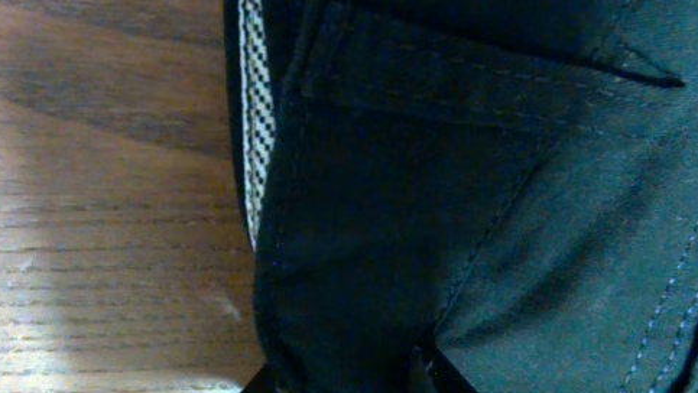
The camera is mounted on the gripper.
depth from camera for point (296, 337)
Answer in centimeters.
It's about 9.1 cm away.
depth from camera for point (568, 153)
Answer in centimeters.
It's about 9.4 cm away.
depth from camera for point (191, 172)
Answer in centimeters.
It's about 8.3 cm away.
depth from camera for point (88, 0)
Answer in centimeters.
It's about 7.3 cm away.
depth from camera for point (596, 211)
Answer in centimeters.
It's about 9.7 cm away.
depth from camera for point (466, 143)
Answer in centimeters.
It's about 9.0 cm away.
